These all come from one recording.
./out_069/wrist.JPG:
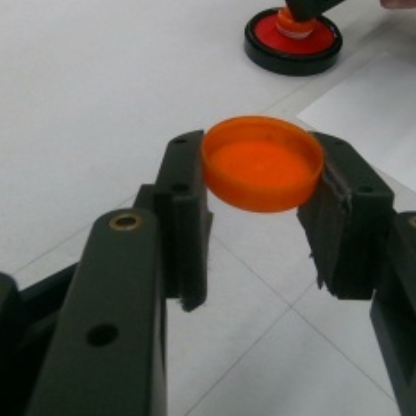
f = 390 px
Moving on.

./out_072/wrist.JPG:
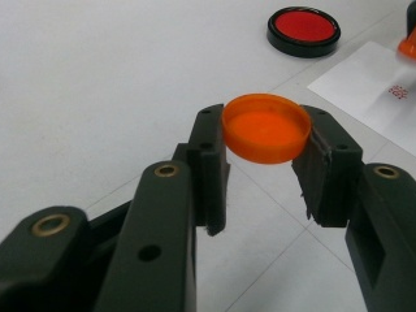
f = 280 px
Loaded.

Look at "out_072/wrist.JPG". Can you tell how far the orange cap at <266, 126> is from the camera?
The scene depth at the orange cap at <266, 126> is 4.1 inches.
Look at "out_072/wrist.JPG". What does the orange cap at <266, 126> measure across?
The true width of the orange cap at <266, 126> is 1.2 inches.
